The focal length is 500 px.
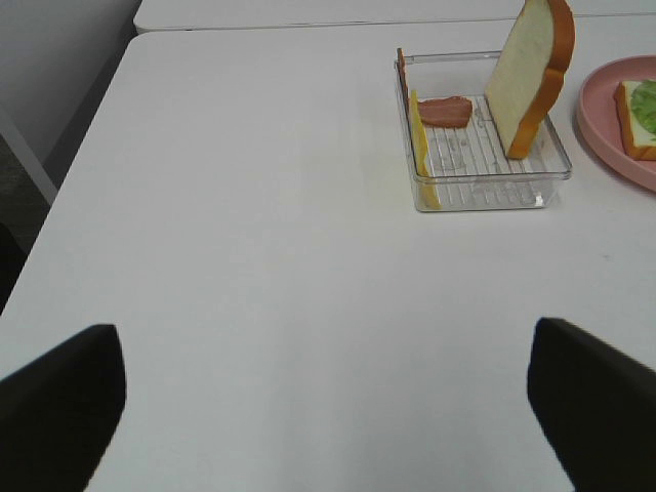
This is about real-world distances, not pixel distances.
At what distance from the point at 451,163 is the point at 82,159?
0.381m

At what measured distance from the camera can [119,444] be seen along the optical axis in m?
0.343

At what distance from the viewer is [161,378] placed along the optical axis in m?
0.372

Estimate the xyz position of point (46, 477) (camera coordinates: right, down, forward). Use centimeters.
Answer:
(-4.9, 4.4, 8.9)

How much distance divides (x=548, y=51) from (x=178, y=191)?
1.173 ft

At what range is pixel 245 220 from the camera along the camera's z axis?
0.470 m

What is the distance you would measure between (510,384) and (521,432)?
1.28 inches

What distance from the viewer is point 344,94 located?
59.0 cm

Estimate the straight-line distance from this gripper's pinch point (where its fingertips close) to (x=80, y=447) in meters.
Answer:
0.054

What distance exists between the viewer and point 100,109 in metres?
0.588

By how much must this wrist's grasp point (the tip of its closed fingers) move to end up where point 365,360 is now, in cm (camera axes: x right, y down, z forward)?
(2.9, 7.0, 25.4)

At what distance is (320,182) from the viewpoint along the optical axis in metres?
0.498

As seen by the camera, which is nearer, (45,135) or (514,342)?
(514,342)

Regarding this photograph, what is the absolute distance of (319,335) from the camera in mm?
390

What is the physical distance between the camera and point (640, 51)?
62.1cm

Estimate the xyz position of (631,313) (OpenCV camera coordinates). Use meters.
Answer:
(0.236, 0.069, 0.394)

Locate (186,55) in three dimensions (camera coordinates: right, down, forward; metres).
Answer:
(-0.180, -0.216, 0.655)

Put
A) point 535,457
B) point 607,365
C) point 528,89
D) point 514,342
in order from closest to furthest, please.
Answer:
point 607,365 < point 535,457 < point 514,342 < point 528,89

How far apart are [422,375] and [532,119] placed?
0.859 feet

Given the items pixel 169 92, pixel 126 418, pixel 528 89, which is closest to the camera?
pixel 126 418

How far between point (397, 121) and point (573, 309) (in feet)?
0.867

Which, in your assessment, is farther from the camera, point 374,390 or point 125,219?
point 125,219

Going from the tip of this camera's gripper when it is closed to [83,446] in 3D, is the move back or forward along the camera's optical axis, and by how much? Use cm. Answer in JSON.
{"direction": "back", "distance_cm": 1.9}

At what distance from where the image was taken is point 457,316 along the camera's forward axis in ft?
1.302

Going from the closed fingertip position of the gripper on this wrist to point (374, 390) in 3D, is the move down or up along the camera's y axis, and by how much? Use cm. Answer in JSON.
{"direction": "down", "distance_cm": 8.6}

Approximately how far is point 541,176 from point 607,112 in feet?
0.591

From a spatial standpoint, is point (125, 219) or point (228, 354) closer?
point (228, 354)
